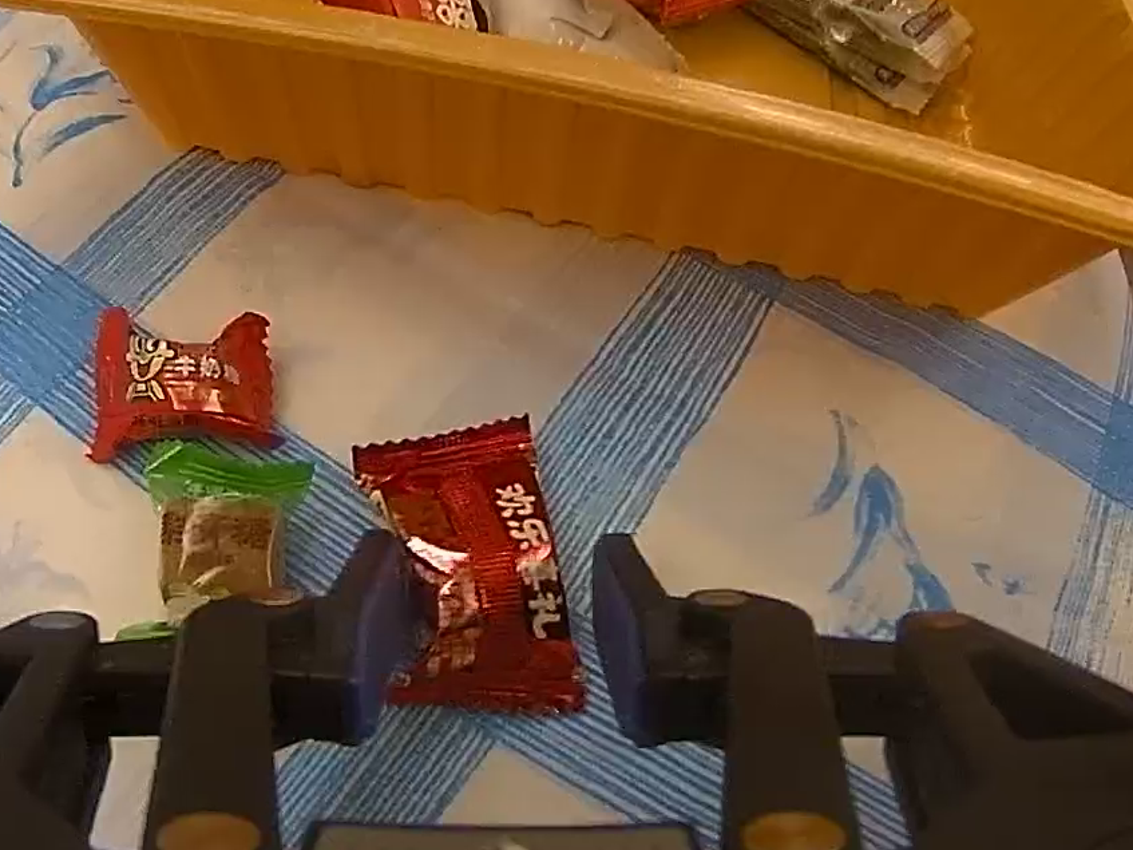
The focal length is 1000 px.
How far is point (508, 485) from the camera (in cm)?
16.7
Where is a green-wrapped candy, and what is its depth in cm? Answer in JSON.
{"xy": [222, 522], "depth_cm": 16.3}
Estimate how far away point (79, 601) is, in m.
0.17
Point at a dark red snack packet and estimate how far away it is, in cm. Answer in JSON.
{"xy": [483, 562], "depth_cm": 15.7}
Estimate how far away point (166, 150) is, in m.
0.23
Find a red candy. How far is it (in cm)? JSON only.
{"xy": [182, 382], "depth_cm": 17.7}
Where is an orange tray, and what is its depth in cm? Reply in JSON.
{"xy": [664, 161], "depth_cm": 19.0}
